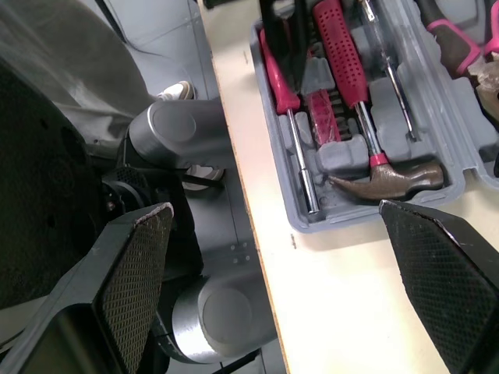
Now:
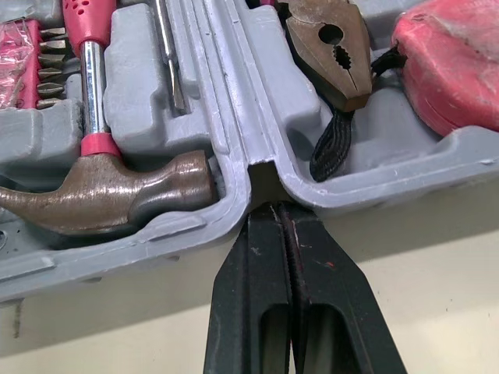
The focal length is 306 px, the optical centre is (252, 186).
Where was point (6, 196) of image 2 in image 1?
[349, 184]
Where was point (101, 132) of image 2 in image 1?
[379, 152]
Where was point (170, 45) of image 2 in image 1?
[404, 102]
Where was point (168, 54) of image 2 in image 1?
[404, 108]
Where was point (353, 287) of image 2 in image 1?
on the gripper
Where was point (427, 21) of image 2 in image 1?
out of view
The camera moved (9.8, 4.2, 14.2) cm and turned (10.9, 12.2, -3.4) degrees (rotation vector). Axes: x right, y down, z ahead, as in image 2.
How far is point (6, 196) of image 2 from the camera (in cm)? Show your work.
In image 1: (349, 184)
Lens distortion: small
With the camera's turn undone = (349, 184) rotated by (-10.9, -12.2, 3.4) degrees = (280, 246)
Parallax in x = 280 - 6 = 274 px
Pixels from centre = 280 - 252 = 28 px
Depth = (focal length * move right - pixels from centre * move ahead) / parallax = (306 * 9.8 - 28 * 14.2) / 274 = (2998.8 - 397.6) / 274 = 2601.2 / 274 = 9.5 cm
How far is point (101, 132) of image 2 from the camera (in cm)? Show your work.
In image 1: (379, 152)
Lens distortion: small
With the camera's turn undone = (379, 152) rotated by (-10.9, -12.2, 3.4) degrees = (308, 216)
Parallax in x = 308 - 101 = 207 px
Pixels from centre = 308 - 252 = 56 px
Depth = (focal length * move right - pixels from centre * move ahead) / parallax = (306 * 9.8 - 56 * 14.2) / 207 = (2998.8 - 795.2) / 207 = 2203.6 / 207 = 10.6 cm
